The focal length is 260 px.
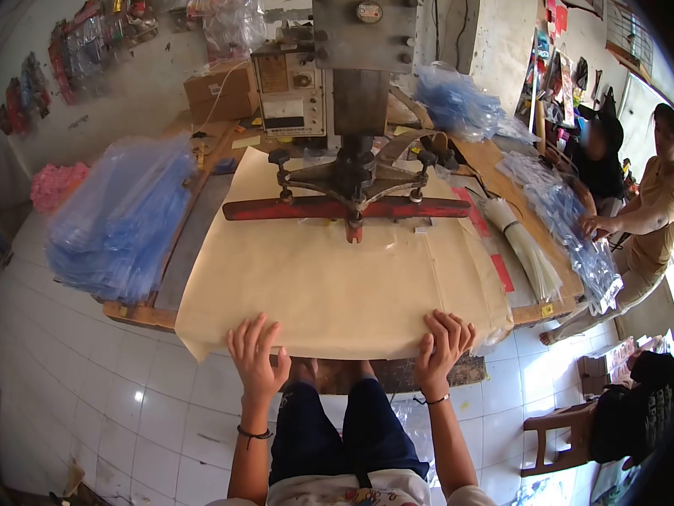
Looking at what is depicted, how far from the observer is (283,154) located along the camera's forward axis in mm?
378

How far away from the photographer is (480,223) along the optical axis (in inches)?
20.67

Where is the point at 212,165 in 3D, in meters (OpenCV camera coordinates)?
(-0.352, -0.252, 0.646)

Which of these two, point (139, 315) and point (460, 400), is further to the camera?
point (460, 400)

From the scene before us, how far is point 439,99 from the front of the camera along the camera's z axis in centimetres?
73.5

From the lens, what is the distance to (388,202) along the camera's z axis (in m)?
0.463

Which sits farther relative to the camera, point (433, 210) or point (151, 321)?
point (433, 210)

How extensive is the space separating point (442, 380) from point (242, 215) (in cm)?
46.4

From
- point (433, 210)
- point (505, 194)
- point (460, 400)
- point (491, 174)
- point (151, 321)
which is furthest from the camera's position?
point (460, 400)

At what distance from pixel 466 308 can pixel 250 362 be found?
1.202 feet

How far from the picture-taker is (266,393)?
0.366 meters

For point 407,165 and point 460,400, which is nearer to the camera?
point 407,165

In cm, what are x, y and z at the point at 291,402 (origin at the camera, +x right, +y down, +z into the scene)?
(-10.9, 38.3, 57.7)

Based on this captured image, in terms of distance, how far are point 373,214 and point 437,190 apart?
21.9 centimetres

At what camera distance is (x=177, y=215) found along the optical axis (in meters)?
0.467

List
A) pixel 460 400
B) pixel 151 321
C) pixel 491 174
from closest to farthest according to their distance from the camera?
1. pixel 151 321
2. pixel 491 174
3. pixel 460 400

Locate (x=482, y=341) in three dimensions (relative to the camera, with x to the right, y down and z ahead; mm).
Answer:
(276, 163, 409)

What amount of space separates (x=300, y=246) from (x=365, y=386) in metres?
0.419

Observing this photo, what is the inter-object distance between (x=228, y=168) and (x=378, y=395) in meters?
0.711

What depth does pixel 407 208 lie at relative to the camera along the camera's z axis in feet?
1.546

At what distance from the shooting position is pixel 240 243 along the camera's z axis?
0.480 meters

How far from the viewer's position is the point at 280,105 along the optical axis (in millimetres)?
518

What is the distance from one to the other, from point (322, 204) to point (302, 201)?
3.6 cm
